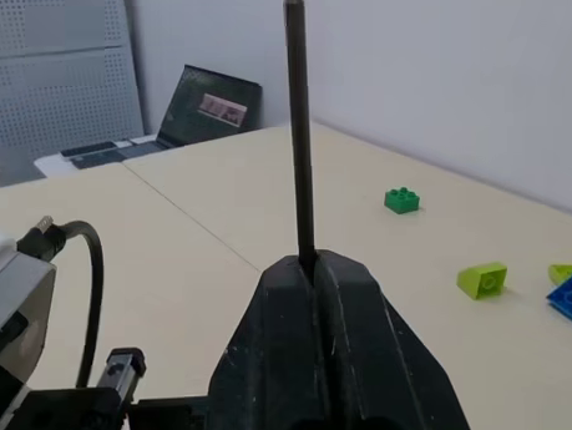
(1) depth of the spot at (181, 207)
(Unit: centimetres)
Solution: 64.0 cm
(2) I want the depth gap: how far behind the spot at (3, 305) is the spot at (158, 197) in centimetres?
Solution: 55.6 cm
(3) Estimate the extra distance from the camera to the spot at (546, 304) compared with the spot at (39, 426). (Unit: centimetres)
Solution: 31.4 cm
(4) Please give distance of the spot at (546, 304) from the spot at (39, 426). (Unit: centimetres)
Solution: 44.1 cm
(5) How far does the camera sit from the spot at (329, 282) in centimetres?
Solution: 8.0 cm
